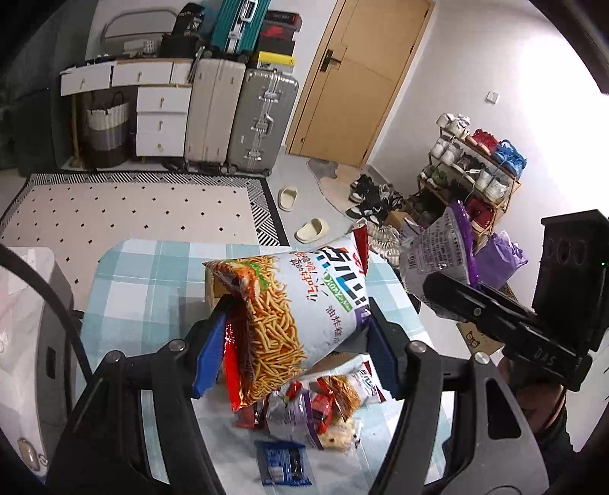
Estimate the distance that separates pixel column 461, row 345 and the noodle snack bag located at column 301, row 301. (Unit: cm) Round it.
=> 183 centimeters
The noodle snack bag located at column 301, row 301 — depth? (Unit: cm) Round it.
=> 11 centimeters
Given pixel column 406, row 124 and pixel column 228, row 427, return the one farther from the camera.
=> pixel column 406, row 124
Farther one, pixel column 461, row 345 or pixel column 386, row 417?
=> pixel column 461, row 345
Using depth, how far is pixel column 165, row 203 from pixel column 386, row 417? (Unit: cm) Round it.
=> 168 centimeters
